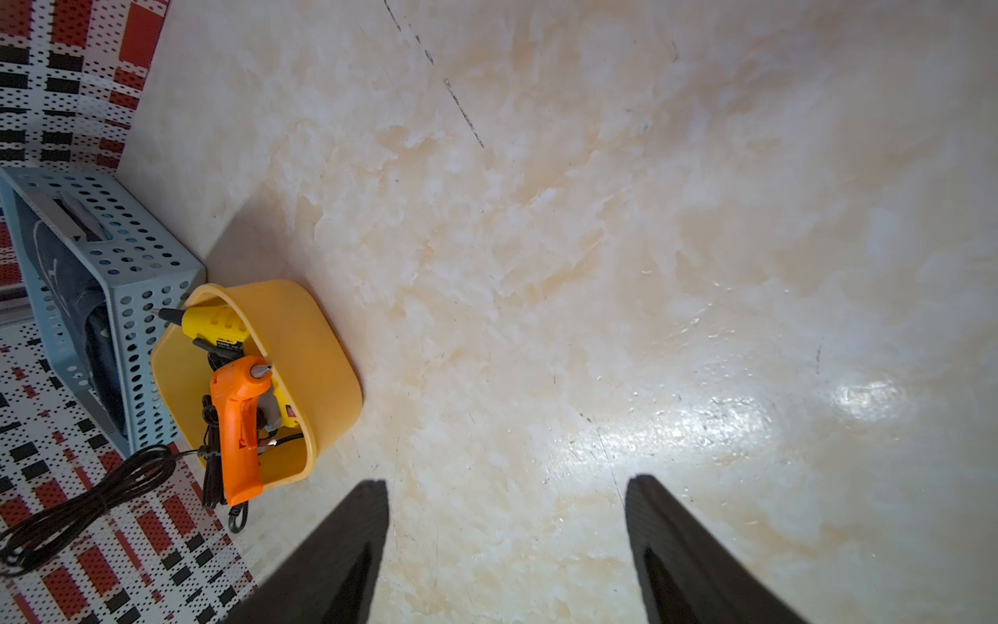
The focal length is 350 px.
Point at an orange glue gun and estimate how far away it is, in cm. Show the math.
Position in the image: (240, 380)
Edge pixels: (230, 506), (243, 357)
Apparent span = sqrt((243 - 230)^2 + (506 - 357)^2) = 150 px
Real span: about 12.0 cm
Distance = focal length * real span / apparent span = 350 * 12.0 / 150 = 28.0 cm
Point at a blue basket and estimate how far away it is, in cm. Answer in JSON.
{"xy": [143, 267], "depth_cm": 34.6}
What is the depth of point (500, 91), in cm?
19.5
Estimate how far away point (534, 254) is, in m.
0.21
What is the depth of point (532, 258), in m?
0.21
